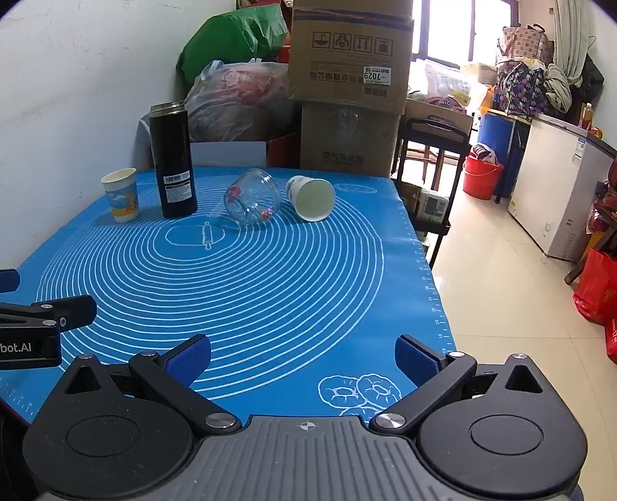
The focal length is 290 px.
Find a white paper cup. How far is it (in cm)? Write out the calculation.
Location: (311, 197)
Opposite edges: (287, 196), (334, 203)
Size in the image = √((334 - 287)² + (203 - 196)²) = 48 px
Real size ≈ 7.8 cm
Distance from the camera = focal length × real size / size in the image = 290 × 7.8 / 48 = 47.1 cm
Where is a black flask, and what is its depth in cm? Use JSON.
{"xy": [172, 160], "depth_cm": 40.7}
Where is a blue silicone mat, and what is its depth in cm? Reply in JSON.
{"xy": [270, 285], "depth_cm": 33.4}
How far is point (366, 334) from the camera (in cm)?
28.0
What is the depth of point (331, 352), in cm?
26.1
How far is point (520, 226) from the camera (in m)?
1.70
